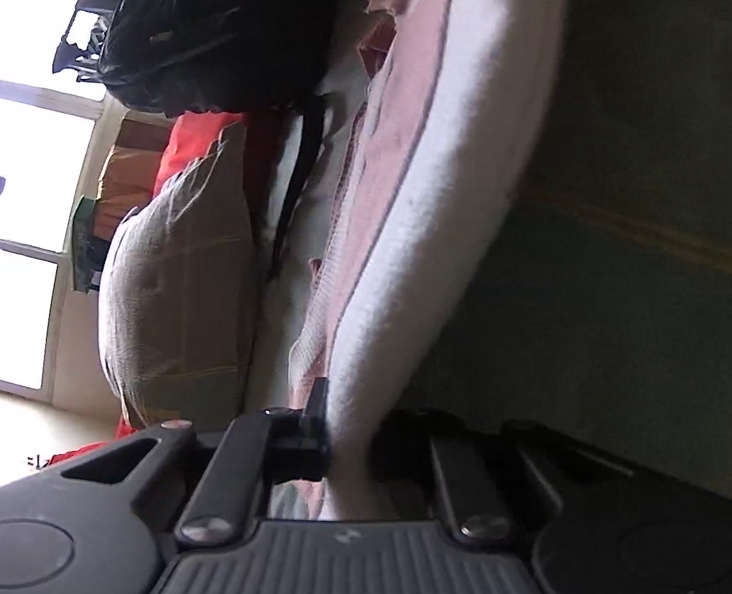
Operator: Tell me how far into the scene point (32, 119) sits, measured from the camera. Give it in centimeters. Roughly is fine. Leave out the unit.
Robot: 190
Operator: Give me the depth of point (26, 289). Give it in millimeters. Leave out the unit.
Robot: 2050
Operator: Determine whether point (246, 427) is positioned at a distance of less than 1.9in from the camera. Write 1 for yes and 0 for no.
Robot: 0
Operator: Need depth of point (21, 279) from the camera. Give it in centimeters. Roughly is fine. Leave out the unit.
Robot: 203
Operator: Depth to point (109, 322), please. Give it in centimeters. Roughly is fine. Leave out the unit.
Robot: 70
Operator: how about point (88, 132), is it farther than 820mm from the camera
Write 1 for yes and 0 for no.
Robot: 1
